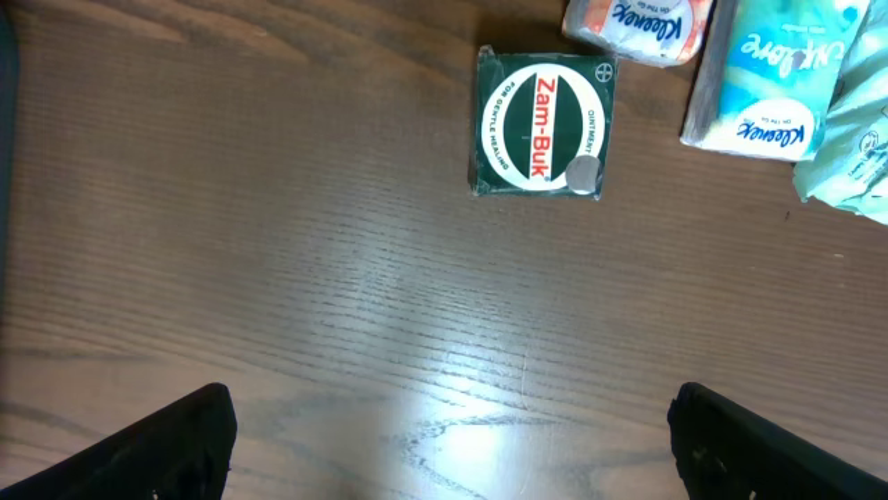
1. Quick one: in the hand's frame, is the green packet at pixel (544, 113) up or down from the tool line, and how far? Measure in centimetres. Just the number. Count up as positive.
3.9
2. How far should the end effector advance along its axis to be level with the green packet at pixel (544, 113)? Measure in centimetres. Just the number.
13.5
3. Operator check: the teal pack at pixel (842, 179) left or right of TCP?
right
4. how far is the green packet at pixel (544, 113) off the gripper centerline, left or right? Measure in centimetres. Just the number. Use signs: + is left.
-4.3
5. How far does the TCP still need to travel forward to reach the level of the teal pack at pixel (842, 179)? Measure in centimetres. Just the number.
12.3
